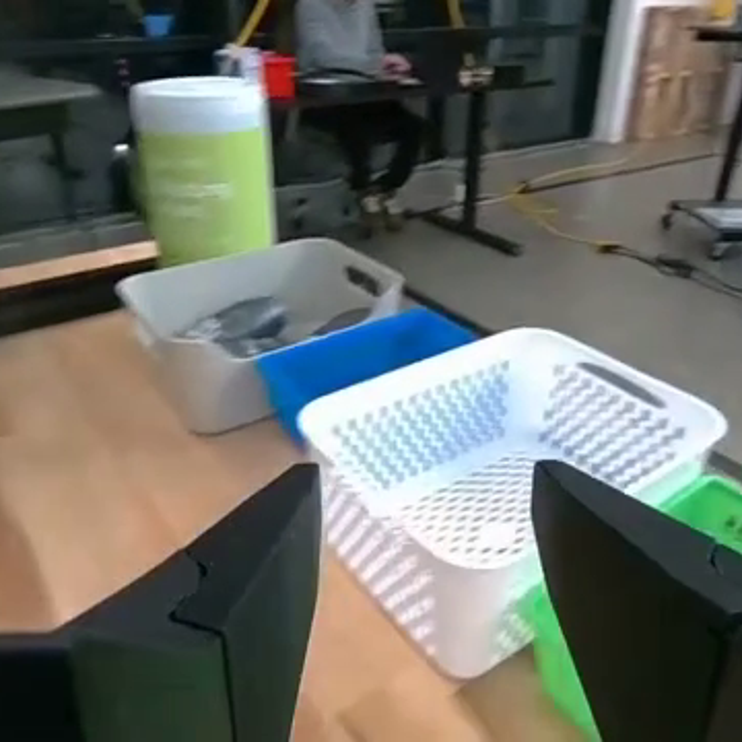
The white perforated basket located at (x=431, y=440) sits 320 millimeters from the gripper's fingertips.
